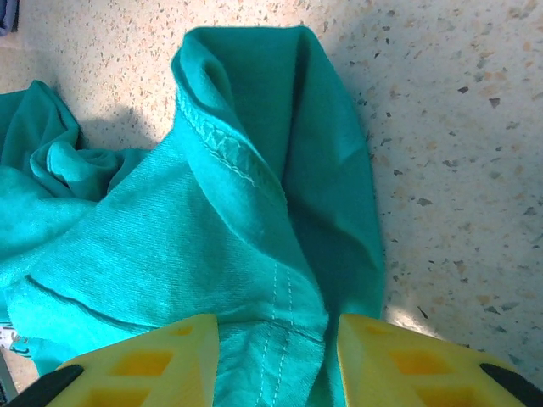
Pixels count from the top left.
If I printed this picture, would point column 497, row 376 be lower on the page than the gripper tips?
yes
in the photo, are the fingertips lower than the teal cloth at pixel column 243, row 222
yes
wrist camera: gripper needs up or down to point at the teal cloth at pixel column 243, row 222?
up
